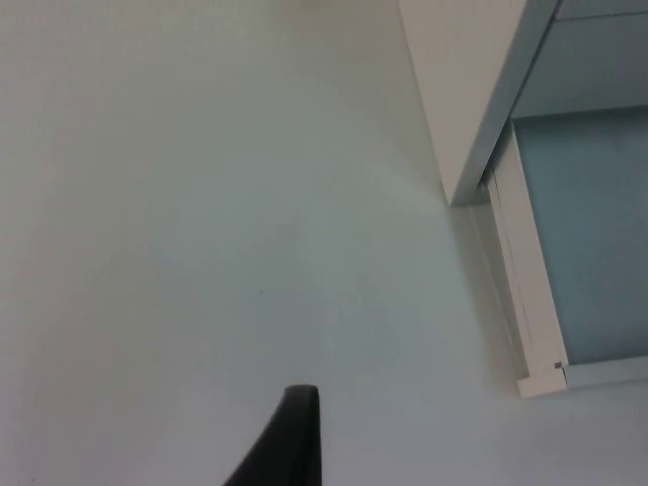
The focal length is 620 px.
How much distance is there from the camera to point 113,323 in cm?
41.6

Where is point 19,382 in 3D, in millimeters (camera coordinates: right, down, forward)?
(-195, 81, 398)

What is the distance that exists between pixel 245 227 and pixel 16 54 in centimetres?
25.5

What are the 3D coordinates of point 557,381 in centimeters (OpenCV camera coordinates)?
(12.5, 6.9, 34.1)

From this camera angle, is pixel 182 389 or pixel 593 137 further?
pixel 593 137

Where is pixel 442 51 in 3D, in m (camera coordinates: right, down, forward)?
(0.079, -0.139, 0.427)

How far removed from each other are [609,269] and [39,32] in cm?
49.0

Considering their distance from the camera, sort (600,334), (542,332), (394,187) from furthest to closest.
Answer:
1. (394,187)
2. (600,334)
3. (542,332)

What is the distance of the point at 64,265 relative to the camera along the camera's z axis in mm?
434

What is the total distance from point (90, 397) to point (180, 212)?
0.141m

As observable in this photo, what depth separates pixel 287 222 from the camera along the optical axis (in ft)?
1.481

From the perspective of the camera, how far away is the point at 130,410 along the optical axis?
39.1 centimetres

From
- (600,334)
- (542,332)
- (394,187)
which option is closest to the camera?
(542,332)

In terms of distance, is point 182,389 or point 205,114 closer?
point 182,389

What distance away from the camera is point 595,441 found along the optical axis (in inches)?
15.21

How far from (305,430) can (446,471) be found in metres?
0.308

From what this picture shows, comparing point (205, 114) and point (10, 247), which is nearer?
point (10, 247)

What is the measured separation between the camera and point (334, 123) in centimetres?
49.2

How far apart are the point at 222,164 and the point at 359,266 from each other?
5.26 inches

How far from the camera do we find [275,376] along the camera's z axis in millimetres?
401

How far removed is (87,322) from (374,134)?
0.823 feet

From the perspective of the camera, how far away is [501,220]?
16.56 inches

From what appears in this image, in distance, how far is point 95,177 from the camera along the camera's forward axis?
46.6cm
